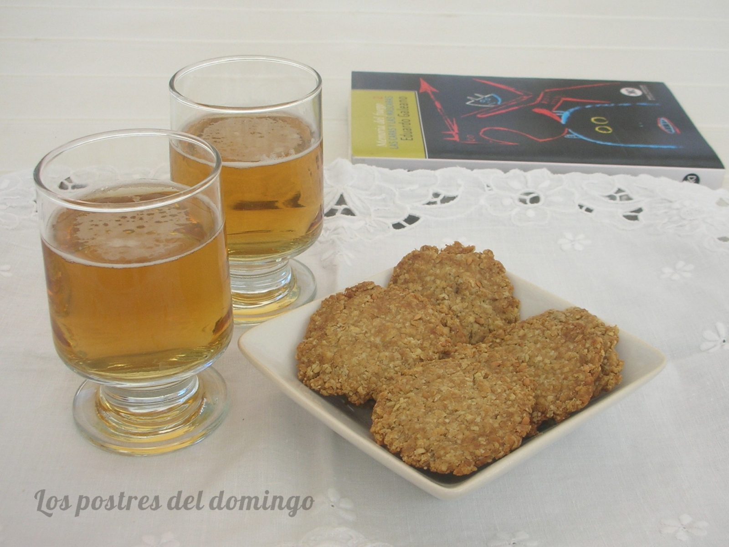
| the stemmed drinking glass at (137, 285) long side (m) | 0.112 |
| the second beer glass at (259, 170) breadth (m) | 0.060 |
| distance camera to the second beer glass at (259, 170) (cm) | 47.4 |
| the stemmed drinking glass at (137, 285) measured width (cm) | 6.2 |
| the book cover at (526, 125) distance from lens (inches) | 26.1 |
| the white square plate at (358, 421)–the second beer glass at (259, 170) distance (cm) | 11.2 |
